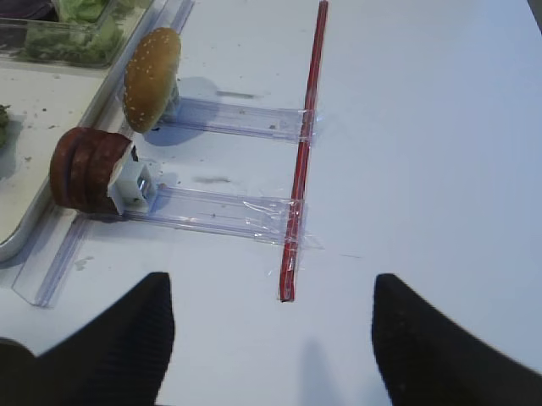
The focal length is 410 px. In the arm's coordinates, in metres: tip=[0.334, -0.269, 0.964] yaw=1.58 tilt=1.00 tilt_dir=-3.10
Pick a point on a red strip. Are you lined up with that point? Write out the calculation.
Red strip: pixel (286, 287)
Going straight down, the gripper lands at: (284, 401)
Gap right in the picture ≈ 0.003 m
Gap up in the picture ≈ 0.075 m
Picture right, in the arm's axes = (cos(yaw), sin(yaw)) = (cos(1.58), sin(1.58)) = (-0.009, 1.000)
Picture up, in the arm's axes = (-sin(yaw), cos(yaw)) = (-1.000, -0.009)
Move = gap right × picture right + gap up × picture up = 0.003 × (-0.009, 1.000) + 0.075 × (-1.000, -0.009) = (-0.075, 0.002) m
Target = tip + move = (0.334, -0.269) + (-0.075, 0.002) = (0.259, -0.267) m
Distance to move = √((-0.075)² + 0.002²) = 0.075 m
Lined up (within 0.02 m)? 0.075 ≥ 0.02, so no
